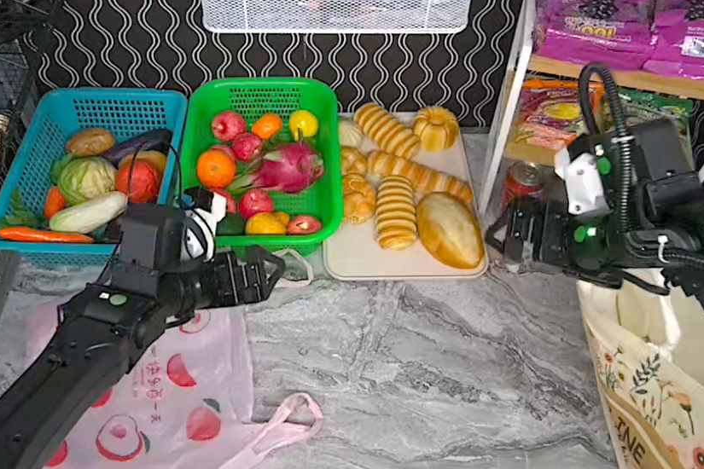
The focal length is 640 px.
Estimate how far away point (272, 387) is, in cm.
91.4
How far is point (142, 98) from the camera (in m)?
1.156
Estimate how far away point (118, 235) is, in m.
1.031
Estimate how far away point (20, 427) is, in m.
0.474
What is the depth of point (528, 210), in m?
0.642
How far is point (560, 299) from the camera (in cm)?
100.5
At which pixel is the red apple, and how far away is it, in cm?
(229, 126), 117.4 cm
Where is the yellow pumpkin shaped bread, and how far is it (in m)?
(437, 128), 1.177 m
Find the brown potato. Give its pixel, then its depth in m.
(88, 141), 1.158 m
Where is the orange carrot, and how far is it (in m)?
(9, 234), 0.962 m
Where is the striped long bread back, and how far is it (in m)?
(386, 129), 1.176 m
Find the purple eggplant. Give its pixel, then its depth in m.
(159, 139), 1.160 m
